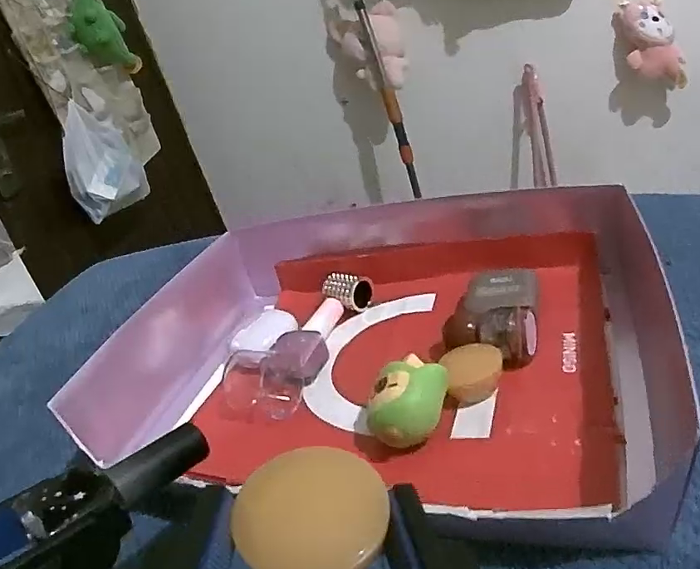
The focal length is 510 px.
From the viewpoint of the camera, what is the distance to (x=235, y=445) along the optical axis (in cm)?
28.3

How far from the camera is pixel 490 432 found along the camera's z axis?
24.0 centimetres

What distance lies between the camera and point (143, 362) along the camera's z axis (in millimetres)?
326

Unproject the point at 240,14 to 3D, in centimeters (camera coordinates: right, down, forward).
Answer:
(-30.1, -81.8, 134.4)

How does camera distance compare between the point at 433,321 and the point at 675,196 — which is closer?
the point at 433,321

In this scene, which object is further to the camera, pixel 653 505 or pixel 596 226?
pixel 596 226

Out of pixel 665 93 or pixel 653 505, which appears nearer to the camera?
pixel 653 505

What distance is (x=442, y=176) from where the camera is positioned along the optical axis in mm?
1489

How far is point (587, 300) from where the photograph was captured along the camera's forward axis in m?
0.30

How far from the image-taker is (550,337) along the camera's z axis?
0.29 meters

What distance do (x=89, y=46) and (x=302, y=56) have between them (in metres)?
0.60

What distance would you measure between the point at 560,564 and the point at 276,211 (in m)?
1.59

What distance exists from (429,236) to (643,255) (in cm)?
16.2

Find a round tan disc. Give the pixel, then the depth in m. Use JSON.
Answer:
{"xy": [310, 518], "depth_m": 0.104}

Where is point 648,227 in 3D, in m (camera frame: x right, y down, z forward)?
(0.252, -0.058, 0.378)

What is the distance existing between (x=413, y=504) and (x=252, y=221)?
1.67 meters

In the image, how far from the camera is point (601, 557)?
0.16 metres

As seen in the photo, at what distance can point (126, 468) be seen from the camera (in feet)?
0.51
